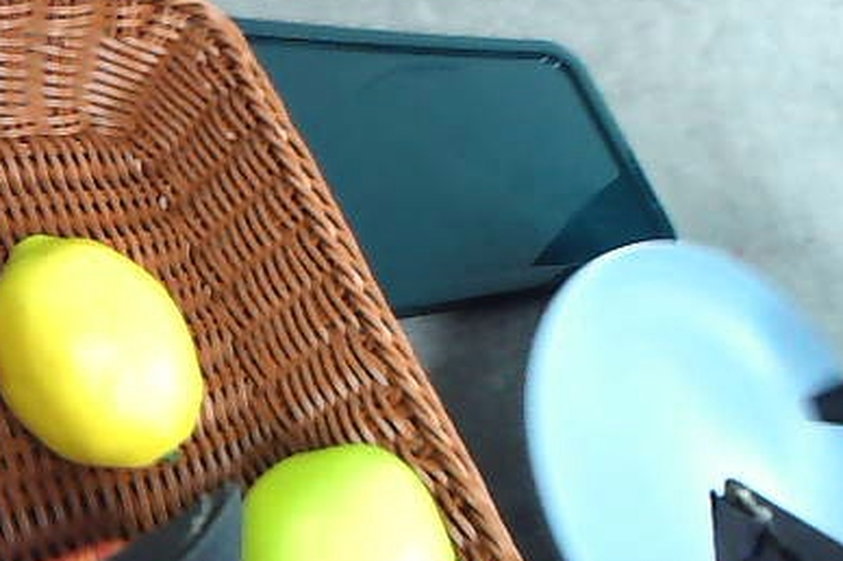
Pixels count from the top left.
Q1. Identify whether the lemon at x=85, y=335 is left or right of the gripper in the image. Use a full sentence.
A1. With respect to the fingers, the lemon at x=85, y=335 is located on the left.

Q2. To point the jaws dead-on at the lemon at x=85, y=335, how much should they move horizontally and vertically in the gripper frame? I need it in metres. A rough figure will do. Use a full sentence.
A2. In the gripper frame, pointing the fingers straight at the lemon at x=85, y=335 calls for a shift of 0.12 metres left and 0.04 metres down.

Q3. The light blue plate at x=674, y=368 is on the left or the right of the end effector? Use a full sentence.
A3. Measured against the claw, the light blue plate at x=674, y=368 lies right.

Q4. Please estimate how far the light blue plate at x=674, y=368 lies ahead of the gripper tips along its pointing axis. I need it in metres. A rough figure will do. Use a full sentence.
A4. Ignoring sideways offset, the light blue plate at x=674, y=368 is ahead of the fingertips along the approach axis by 0.34 metres.

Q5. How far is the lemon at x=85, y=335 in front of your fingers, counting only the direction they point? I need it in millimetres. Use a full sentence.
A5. The forward offset of the lemon at x=85, y=335 from the gripper's fingertips along the tool axis is 155 millimetres.

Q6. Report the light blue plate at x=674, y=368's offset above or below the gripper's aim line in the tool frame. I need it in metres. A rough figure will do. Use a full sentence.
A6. The TCP, moving up or down in the end effector's frame to center on the light blue plate at x=674, y=368, needs to go 0.12 metres down.

